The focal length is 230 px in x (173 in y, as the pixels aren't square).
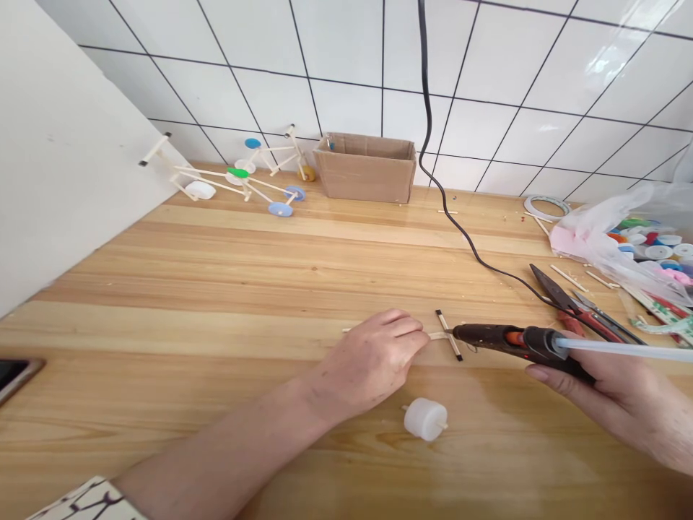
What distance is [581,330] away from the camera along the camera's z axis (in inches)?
7.84

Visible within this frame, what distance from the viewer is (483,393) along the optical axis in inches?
7.47

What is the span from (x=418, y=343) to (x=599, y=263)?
1.037 ft

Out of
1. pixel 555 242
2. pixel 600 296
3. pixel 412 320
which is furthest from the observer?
pixel 555 242

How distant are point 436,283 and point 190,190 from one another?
16.06 inches

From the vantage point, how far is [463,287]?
274 mm

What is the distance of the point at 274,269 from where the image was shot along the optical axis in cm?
33.3

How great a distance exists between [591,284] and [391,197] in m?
0.369

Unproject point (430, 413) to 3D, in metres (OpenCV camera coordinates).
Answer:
(0.067, 0.164, 0.170)

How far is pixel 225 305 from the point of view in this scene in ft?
1.006

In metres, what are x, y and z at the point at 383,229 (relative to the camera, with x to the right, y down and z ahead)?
(0.061, -0.065, 0.362)

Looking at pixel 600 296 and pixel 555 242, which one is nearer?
pixel 600 296

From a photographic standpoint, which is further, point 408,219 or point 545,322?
point 408,219

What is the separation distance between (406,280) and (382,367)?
0.153 metres

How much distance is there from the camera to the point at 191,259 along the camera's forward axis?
0.356m

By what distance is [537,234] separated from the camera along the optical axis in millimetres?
322

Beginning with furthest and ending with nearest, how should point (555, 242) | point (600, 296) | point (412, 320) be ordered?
point (555, 242) → point (600, 296) → point (412, 320)

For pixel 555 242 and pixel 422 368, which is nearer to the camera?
pixel 422 368

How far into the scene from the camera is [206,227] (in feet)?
1.304

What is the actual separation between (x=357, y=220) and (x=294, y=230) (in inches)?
3.82

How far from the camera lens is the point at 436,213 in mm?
378

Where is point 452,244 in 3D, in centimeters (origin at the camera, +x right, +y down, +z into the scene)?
(16.5, -3.2, 32.5)

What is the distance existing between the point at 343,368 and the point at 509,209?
1.446ft
